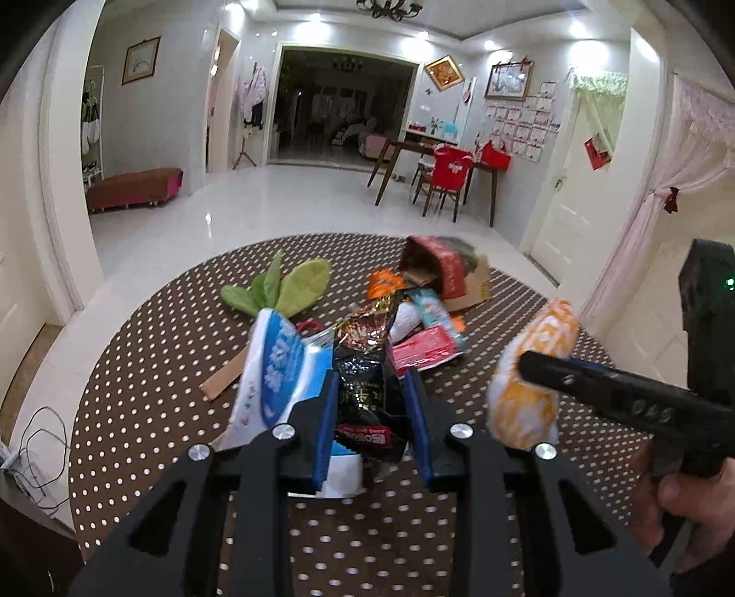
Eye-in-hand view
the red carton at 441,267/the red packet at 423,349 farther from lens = the red carton
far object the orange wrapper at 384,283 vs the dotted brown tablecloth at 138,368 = the orange wrapper
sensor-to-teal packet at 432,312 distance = 27 centimetres
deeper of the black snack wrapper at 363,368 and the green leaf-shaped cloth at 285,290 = the green leaf-shaped cloth
